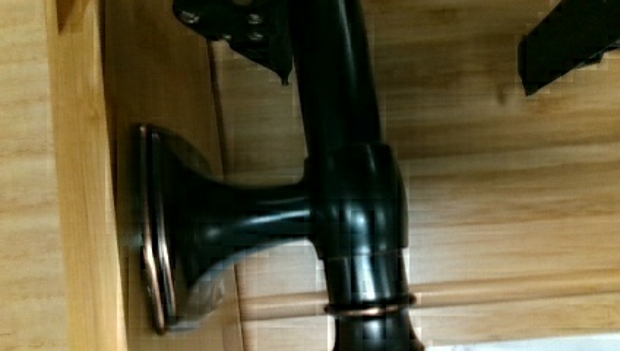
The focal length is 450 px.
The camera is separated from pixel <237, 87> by 0.197 m.
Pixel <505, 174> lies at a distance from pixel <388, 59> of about 0.070 m.
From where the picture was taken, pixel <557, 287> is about 0.189 m away.
